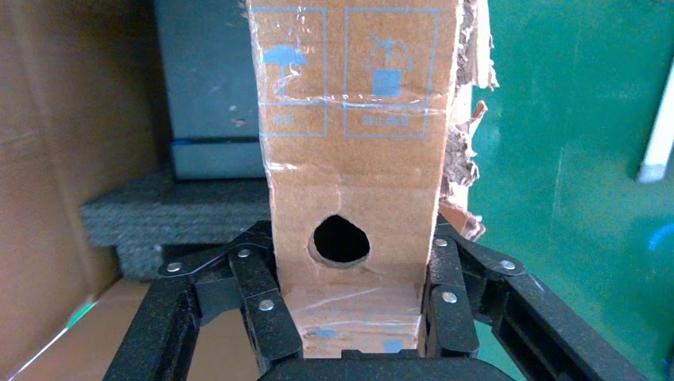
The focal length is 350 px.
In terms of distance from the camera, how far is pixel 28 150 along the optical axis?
0.289m

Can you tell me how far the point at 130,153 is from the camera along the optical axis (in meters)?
0.397

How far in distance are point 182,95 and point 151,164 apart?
105 millimetres

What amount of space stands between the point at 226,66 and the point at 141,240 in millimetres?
200

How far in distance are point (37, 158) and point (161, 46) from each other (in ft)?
0.536

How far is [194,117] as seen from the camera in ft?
1.268

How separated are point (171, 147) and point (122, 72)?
0.105 metres

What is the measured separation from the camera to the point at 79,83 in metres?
0.337

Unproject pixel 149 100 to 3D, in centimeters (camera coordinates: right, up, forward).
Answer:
(-23.2, 11.5, 42.2)

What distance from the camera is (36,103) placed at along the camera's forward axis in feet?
0.975

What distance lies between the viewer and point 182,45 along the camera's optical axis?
366 millimetres

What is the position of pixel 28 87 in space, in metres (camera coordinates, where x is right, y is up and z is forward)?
(-0.263, 0.090, 0.291)

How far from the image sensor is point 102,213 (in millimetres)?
327

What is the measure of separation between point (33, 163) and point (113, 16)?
0.181 meters

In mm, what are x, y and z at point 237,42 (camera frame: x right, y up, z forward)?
(-108, 162, 366)

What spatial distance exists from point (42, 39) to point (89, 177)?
0.128 m

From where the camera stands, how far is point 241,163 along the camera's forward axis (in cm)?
38.0

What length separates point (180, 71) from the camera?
37.3 centimetres
